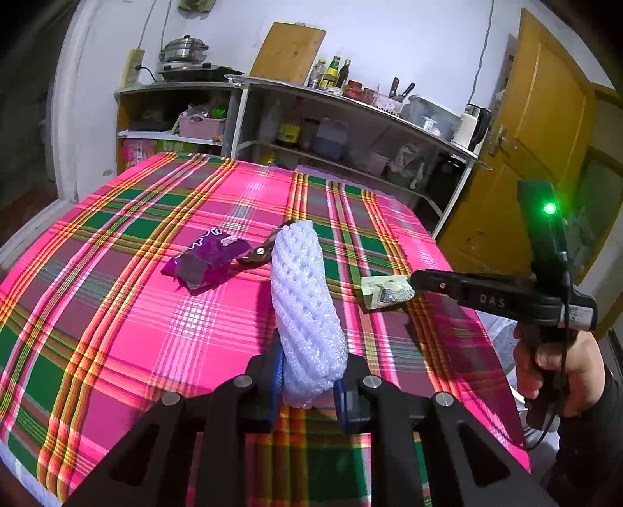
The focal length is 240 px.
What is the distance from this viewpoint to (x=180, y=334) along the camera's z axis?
151mm

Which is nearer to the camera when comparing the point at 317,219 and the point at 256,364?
the point at 256,364

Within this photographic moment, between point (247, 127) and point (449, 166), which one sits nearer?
point (247, 127)

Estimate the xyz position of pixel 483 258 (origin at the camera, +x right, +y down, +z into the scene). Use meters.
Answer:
(1.078, -0.088, 1.192)

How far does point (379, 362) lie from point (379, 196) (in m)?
0.397

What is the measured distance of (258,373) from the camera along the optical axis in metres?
0.084

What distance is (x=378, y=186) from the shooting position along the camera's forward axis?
1228mm

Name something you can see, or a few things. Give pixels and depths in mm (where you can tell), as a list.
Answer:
- plaid-clothed worktop (117, 312): 142 mm
- purple wrapper (208, 261): 162 mm
- white foam net sleeve (306, 308)
- crumpled printed packet (384, 293): 207 mm
- brown wrapper (259, 254): 218 mm

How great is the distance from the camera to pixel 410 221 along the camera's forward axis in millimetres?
441

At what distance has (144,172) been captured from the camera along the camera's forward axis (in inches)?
12.89

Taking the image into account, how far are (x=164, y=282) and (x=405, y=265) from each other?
0.283 metres

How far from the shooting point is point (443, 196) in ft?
3.555

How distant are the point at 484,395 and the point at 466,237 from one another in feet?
4.080

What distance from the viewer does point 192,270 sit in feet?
0.544

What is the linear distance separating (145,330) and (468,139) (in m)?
1.157

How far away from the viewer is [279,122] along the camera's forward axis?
105.3cm

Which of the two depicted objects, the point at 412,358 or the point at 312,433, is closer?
the point at 312,433

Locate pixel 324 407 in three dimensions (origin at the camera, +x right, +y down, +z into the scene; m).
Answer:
(0.010, 0.089, 0.140)
